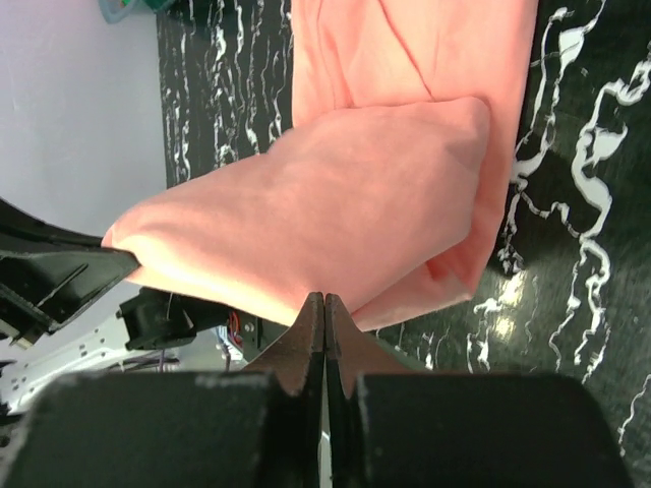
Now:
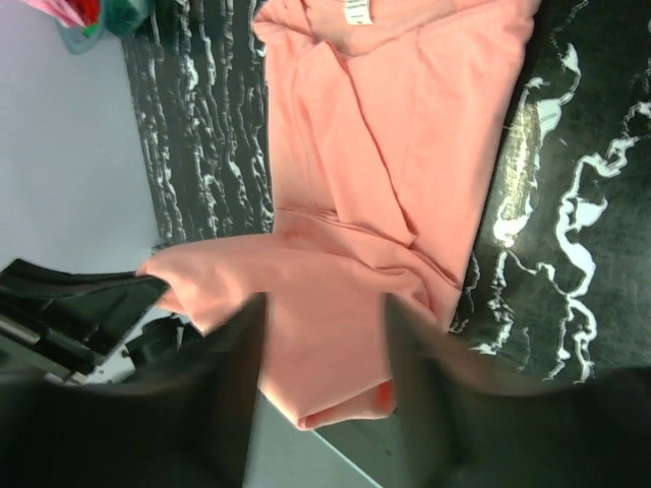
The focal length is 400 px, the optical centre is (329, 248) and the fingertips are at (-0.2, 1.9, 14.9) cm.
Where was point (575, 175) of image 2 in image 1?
[595, 105]
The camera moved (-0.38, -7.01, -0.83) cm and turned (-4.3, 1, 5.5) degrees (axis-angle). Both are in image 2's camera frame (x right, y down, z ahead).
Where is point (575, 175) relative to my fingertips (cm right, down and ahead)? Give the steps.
Match in image 1: (595, 105)
Lens distortion: small
Corrected for the turn = (595, 105) rotated by (4.3, -1, -5.5) degrees = (577, 47)
Parallax in y = 47 − 175 = -128 px
Pixels from centre = 47 − 248 = -201 px
Depth = (focal length × move down − pixels from centre × move ahead) ÷ parallax = (400 × (-7.01) − (-201) × (-0.83)) ÷ (-128) = (-2804 − 166.83) ÷ (-128) = -2970.83 ÷ (-128) = 23.2 cm
Right of the camera = (x − centre x) × depth ÷ focal length = (575 − 329) × 23.2 ÷ 400 = 14.3 cm
Down from the camera = (y − centre y) × depth ÷ focal length = (175 − 248) × 23.2 ÷ 400 = -4.2 cm
From the fingertips = (right, down, depth) − fingertips = (14.3, -4.2, 23.2) − (-0.2, 1.9, 14.9) = (14.5, -6.1, 8.3) cm
Between the fingers? no
